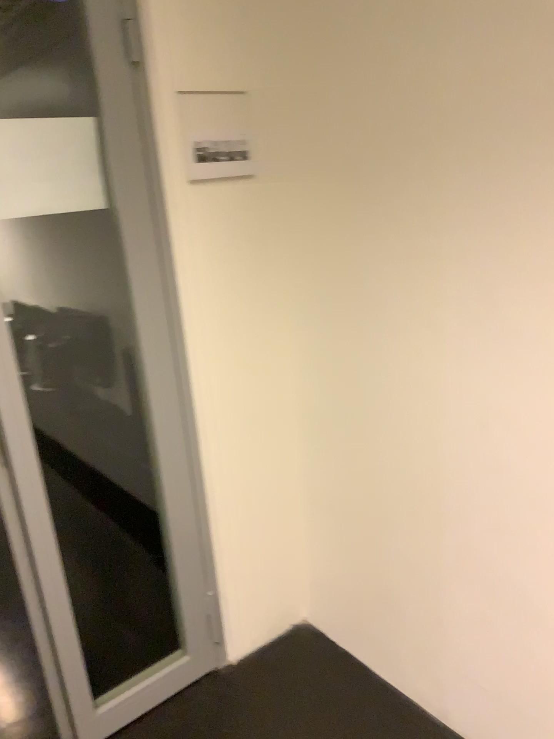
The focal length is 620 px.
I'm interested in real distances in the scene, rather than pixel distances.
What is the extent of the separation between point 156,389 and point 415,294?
75 centimetres

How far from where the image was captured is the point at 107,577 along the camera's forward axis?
8.19 feet

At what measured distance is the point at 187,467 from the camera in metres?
1.78

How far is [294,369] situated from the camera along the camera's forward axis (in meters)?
1.83

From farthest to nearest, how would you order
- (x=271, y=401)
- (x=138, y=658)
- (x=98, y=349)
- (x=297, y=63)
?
(x=98, y=349), (x=138, y=658), (x=271, y=401), (x=297, y=63)

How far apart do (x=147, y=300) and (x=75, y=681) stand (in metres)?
1.05

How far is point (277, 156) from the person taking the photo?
1654 mm

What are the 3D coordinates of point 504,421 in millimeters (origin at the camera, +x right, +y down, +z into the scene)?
(497, 130, 1339)

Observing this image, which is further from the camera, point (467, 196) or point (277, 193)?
point (277, 193)

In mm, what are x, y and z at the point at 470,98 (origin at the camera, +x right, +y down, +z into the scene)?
(378, -512, 1200)

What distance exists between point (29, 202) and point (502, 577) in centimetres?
140

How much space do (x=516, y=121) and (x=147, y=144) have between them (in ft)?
2.83

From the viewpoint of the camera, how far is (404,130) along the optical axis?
4.36ft

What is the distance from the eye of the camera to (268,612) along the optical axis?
2.07 metres

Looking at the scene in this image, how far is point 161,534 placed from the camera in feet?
6.02

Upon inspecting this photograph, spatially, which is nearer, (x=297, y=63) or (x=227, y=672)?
(x=297, y=63)

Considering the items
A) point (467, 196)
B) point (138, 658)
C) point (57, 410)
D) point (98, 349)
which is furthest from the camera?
point (57, 410)

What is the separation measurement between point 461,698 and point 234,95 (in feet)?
5.54

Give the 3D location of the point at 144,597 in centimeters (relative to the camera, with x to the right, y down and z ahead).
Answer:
(-50, 90, 235)

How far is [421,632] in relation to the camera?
5.54 feet

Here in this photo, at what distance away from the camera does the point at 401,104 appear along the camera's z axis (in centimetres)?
132

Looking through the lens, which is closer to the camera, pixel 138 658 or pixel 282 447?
pixel 282 447

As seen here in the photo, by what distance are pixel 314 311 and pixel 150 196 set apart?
21.1 inches
